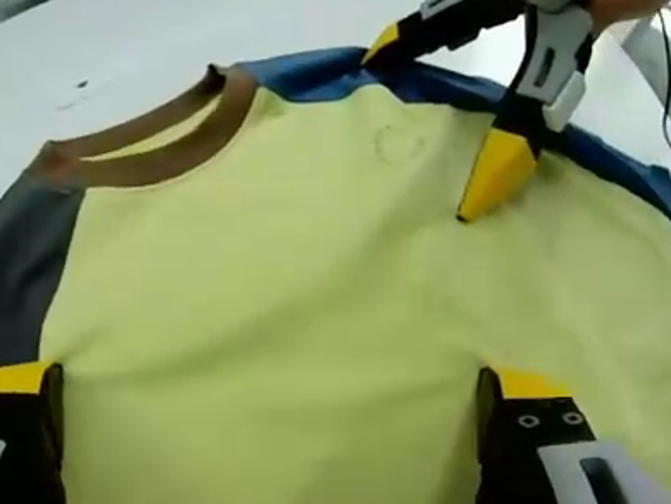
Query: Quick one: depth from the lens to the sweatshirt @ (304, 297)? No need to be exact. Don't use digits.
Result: one hundred thirty-seven millimetres
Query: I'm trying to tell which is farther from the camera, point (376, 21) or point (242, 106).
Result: point (376, 21)
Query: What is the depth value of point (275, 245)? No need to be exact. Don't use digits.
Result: one hundred forty-eight millimetres
